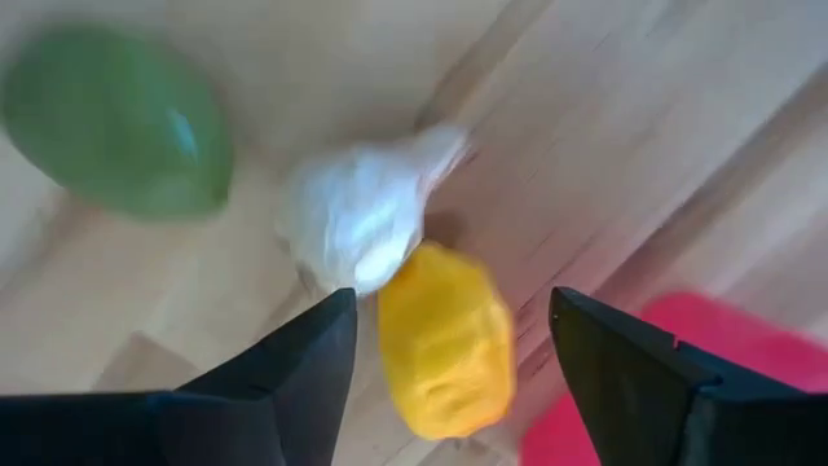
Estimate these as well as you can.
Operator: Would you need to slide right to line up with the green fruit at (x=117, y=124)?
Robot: no
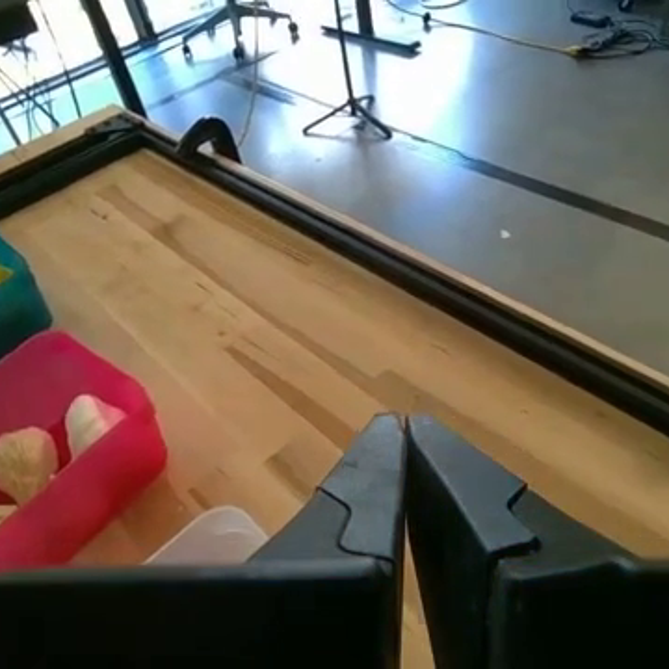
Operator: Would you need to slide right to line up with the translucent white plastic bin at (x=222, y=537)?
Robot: no
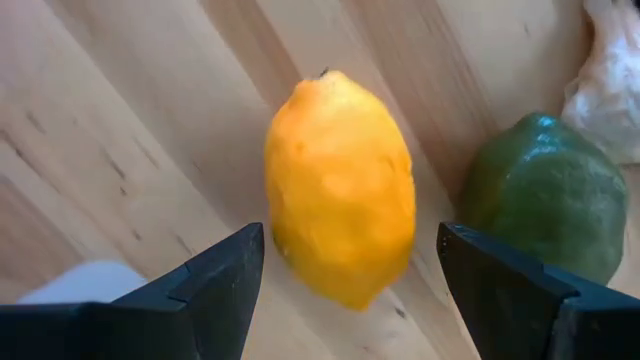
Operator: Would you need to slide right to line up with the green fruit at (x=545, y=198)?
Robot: yes
